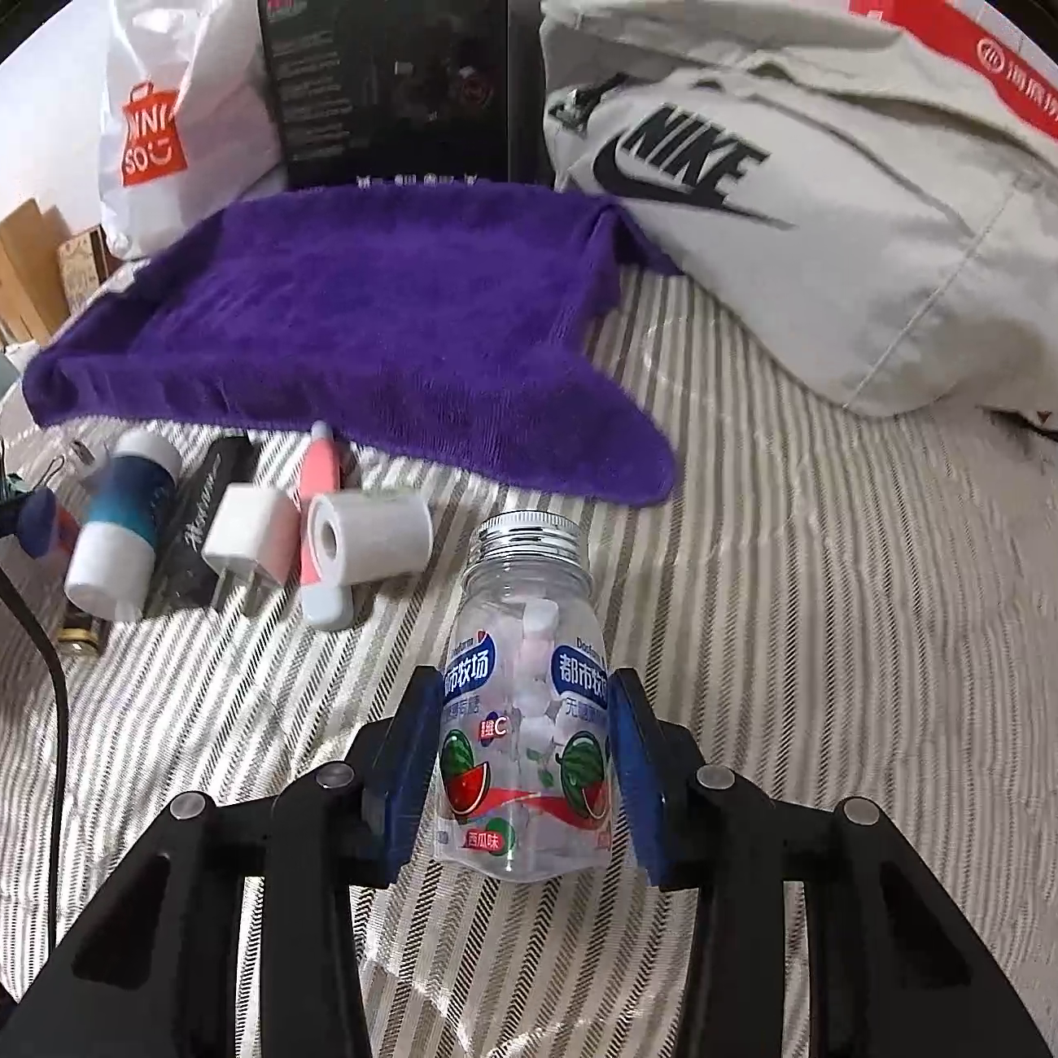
Q1. Give me the width of the tape roll at (x=363, y=538), please.
A1. 27mm

Q2. How far apart are the tape roll at (x=363, y=538) and the white charger block at (x=255, y=526) in real space, point to point?
A2. 43mm

Q3. Which is nearer in depth, the grey Nike bag at (x=902, y=240) or the purple towel at (x=426, y=321)?
A3. the grey Nike bag

